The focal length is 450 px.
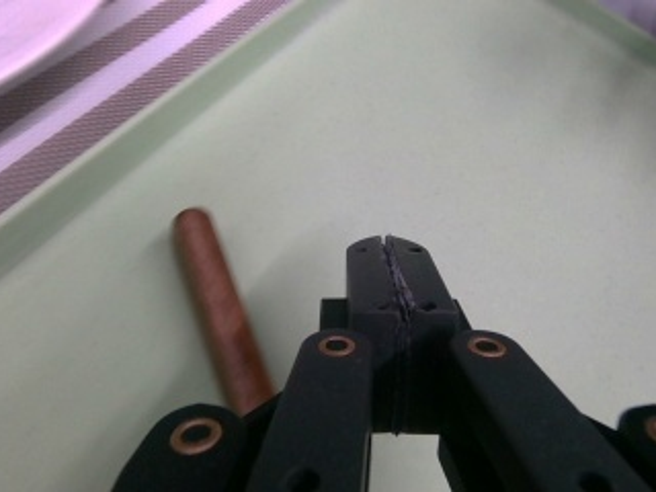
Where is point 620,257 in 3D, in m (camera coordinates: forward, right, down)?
(0.173, 0.117, 0.005)

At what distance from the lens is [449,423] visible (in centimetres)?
7.4

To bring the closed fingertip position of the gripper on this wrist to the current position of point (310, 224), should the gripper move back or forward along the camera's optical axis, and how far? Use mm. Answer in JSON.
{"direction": "forward", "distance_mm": 36}

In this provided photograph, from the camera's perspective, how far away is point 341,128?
0.558ft

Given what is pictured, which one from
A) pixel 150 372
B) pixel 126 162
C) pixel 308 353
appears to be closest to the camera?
pixel 308 353

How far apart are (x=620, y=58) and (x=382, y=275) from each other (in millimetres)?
238

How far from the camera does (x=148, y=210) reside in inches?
5.43

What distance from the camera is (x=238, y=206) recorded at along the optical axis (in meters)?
0.146

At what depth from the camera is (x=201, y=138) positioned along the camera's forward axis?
0.154m

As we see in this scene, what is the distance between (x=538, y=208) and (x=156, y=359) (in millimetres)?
148

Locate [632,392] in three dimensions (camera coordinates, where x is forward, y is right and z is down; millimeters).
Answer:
(147, 104, 50)

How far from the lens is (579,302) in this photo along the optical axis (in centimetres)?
15.9

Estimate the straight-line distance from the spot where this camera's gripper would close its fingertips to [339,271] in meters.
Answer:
0.032

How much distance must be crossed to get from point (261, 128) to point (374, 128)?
0.145 ft

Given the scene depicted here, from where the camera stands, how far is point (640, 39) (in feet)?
0.776

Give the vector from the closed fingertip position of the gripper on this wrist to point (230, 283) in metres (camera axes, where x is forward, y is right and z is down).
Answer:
(0.011, -0.041, 0.003)

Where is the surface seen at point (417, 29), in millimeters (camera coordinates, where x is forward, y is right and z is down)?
(209, 42, -102)

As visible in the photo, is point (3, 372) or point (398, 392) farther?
point (3, 372)

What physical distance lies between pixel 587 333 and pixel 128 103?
0.181 m

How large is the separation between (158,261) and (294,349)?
1.86 inches

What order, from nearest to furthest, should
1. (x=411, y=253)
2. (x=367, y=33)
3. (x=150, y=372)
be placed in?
(x=411, y=253)
(x=150, y=372)
(x=367, y=33)

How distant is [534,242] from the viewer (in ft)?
0.547

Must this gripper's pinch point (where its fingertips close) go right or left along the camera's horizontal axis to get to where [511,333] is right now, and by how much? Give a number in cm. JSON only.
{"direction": "right", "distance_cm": 4.8}

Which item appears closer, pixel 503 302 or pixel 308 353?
pixel 308 353

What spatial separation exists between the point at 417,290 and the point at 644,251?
148 mm

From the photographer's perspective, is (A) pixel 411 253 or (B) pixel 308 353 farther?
(A) pixel 411 253

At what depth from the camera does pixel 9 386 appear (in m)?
0.110
